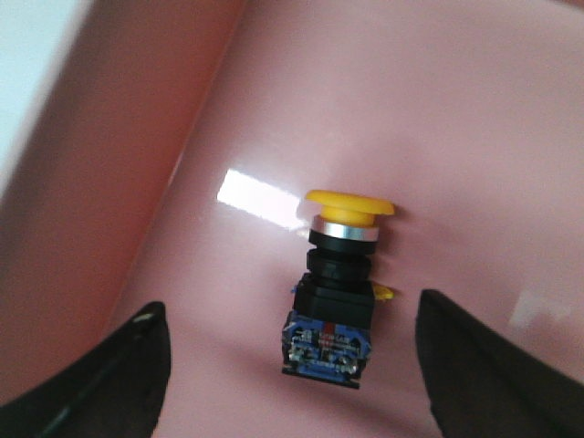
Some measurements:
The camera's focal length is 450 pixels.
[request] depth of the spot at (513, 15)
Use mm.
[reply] 206 mm, roughly.
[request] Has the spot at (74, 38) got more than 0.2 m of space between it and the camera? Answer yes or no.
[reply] No
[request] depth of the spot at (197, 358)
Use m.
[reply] Depth: 0.208 m.
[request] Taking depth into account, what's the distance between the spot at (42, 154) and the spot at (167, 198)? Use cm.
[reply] 6.7 cm or so.
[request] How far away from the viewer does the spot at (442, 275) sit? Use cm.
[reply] Roughly 20.3 cm.
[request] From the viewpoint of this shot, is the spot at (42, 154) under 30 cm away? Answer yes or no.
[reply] Yes
